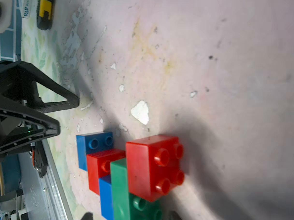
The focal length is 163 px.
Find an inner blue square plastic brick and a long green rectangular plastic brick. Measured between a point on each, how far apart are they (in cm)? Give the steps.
Inner blue square plastic brick: at (106, 201), depth ~ 12.9 cm
Long green rectangular plastic brick: at (120, 196), depth ~ 11.1 cm
Gap across the image ~ 1.6 cm
Depth gap = 12.9 - 11.1 = 1.8 cm
Straight-line distance = sqrt(gap across the image**2 + depth gap**2) = sqrt(1.6**2 + 1.8**2) = 2.4 cm
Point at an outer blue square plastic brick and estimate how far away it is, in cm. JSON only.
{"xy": [93, 142], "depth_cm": 15.3}
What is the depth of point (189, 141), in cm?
10.6
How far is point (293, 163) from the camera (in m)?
0.070
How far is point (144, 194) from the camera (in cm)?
9.5
